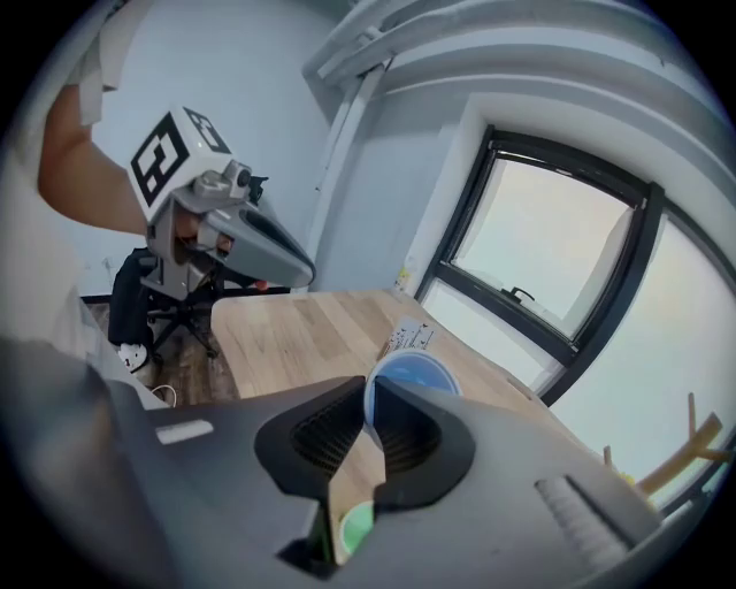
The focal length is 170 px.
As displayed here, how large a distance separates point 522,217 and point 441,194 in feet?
1.500

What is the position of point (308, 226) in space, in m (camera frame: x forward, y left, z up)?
(1.180, 0.445, 0.469)

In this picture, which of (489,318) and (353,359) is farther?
(489,318)

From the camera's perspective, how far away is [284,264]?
136 mm

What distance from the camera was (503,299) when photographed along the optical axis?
751 millimetres

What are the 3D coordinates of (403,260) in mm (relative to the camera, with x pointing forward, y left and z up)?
(831, -160, 147)

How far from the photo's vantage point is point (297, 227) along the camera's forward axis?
4.509ft

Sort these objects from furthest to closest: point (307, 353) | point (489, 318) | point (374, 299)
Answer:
point (489, 318), point (374, 299), point (307, 353)

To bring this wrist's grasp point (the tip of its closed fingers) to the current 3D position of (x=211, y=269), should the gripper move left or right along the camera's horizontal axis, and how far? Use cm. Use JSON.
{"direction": "left", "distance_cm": 15.9}

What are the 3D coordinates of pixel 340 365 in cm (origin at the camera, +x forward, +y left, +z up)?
(37.4, 6.6, -17.0)

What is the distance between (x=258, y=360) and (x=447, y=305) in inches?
39.38

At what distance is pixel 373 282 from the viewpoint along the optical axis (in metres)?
0.996

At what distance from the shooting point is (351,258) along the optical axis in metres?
1.151

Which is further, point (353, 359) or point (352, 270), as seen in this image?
point (352, 270)

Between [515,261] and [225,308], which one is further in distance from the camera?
[515,261]

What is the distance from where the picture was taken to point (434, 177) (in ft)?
2.228

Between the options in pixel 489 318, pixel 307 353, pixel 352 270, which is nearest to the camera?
pixel 307 353

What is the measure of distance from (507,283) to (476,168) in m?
0.645

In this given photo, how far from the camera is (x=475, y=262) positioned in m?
0.907

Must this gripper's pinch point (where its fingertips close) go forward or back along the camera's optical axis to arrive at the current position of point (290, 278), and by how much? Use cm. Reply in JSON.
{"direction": "forward", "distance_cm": 4.1}

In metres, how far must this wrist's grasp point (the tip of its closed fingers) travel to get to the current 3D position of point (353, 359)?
0.318

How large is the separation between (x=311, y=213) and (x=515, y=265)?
1.318 meters

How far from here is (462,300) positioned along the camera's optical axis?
93.7cm

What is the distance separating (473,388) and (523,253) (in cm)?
73.4

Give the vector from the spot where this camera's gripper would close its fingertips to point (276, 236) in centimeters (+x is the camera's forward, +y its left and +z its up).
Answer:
(6.0, 9.2, 11.1)

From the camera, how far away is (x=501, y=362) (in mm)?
773

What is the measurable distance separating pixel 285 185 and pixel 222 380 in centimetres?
146.2
